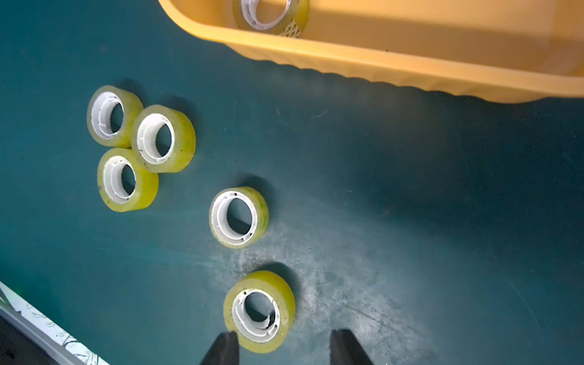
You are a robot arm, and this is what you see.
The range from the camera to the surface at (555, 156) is 16.3 cm.
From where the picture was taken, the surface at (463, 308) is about 17.2 cm away.
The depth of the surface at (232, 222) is 20.9 cm.
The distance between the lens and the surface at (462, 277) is 17.2 cm.
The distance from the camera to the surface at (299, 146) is 19.8 cm.
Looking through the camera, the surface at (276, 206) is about 20.1 cm away.
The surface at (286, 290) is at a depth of 19.0 cm.
